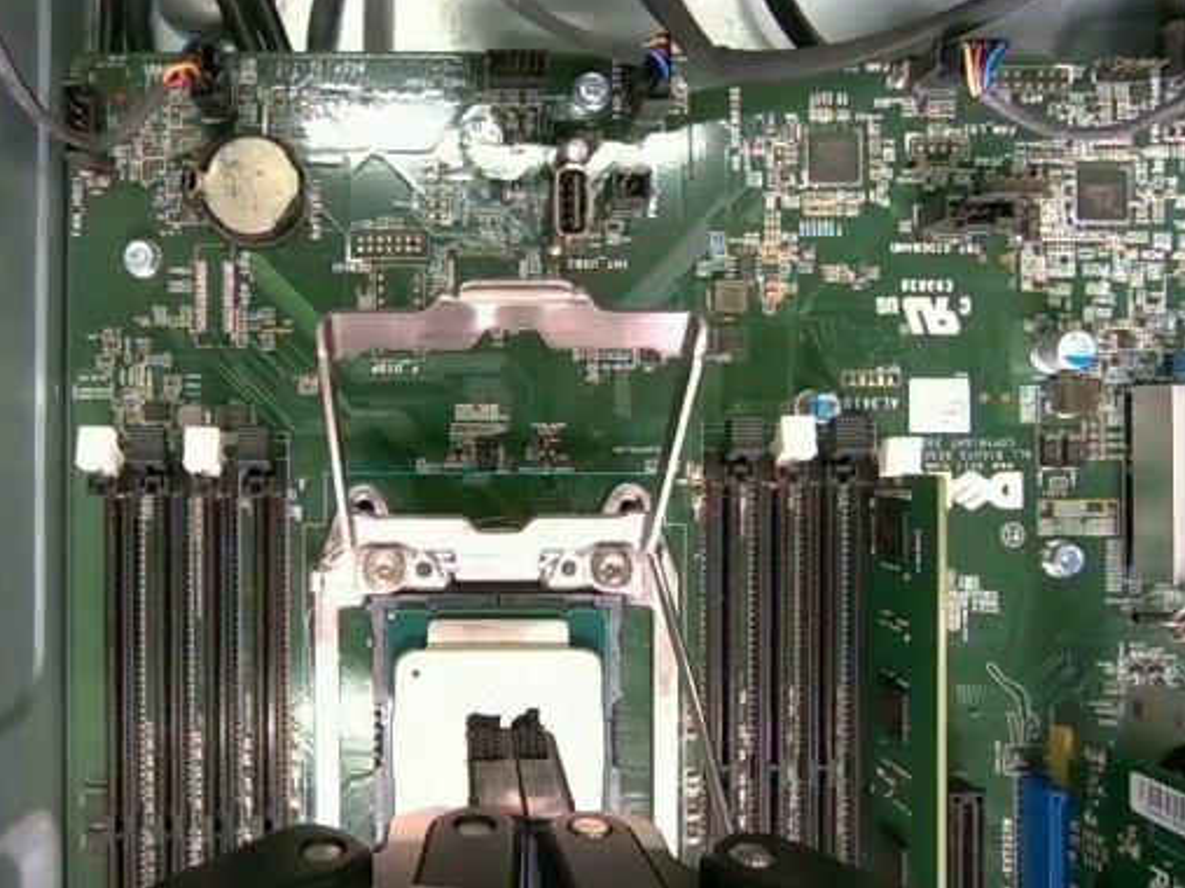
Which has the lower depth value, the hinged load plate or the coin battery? The hinged load plate
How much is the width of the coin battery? Approximately 2 cm
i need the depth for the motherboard Approximately 20 cm
